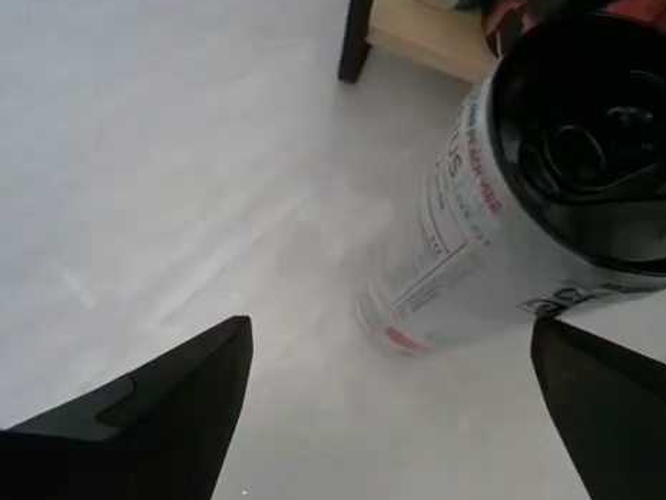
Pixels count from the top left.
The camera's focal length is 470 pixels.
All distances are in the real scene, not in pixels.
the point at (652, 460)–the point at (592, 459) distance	1.6 cm
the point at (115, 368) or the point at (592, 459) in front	the point at (592, 459)
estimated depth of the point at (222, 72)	25.7 cm
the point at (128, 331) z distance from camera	21.4 cm
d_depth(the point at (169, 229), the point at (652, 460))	16.1 cm
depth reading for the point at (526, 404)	22.5 cm
